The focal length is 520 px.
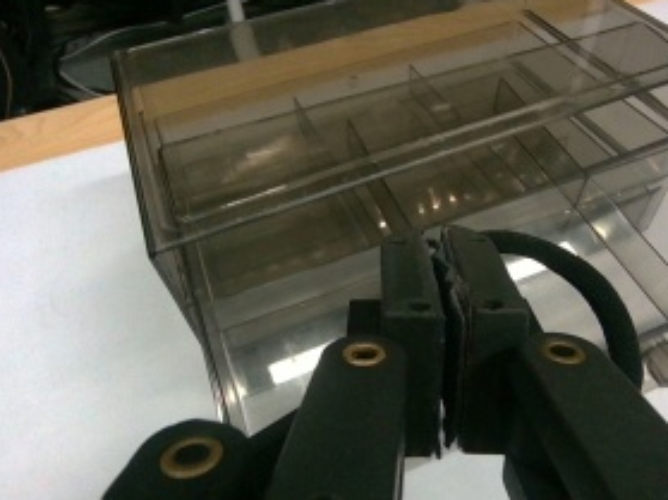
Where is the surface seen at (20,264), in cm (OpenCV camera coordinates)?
(-17.4, 0.8, 30.7)

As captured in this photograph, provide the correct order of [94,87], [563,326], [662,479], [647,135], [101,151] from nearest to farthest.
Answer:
[662,479] < [647,135] < [563,326] < [101,151] < [94,87]

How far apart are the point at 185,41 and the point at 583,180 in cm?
18.4

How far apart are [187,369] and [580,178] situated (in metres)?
0.19

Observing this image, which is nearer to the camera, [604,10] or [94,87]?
[604,10]

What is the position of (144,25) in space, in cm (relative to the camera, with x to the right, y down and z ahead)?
(-61.7, -74.1, 177.5)

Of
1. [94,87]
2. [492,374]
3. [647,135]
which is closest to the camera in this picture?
[492,374]

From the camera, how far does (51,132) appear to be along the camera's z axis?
16.43 inches

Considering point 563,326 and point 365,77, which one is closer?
point 563,326

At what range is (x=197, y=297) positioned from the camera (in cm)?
16.4

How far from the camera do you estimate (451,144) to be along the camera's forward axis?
0.18m

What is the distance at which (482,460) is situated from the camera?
21.1cm

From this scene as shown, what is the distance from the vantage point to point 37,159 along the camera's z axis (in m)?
0.40

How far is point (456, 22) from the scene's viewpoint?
0.938 feet

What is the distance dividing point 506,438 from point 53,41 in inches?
78.50

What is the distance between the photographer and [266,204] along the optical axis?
0.17 meters

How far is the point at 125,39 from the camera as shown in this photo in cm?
171.7

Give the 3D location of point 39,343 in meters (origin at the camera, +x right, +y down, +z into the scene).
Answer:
(-0.145, 0.047, 0.272)

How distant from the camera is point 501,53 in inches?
12.04

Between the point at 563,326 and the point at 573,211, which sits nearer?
the point at 573,211

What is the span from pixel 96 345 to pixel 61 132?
0.22 metres

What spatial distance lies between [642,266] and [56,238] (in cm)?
30.4

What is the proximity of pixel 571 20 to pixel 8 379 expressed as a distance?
33.1cm
